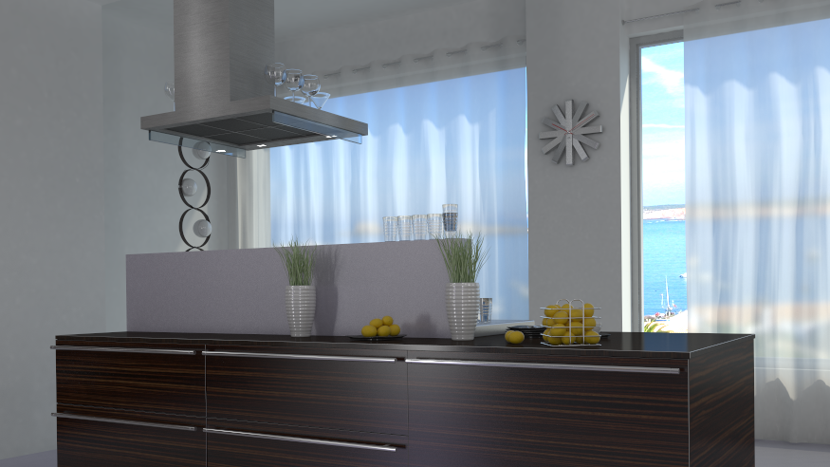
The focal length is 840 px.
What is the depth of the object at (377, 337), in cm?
372.7
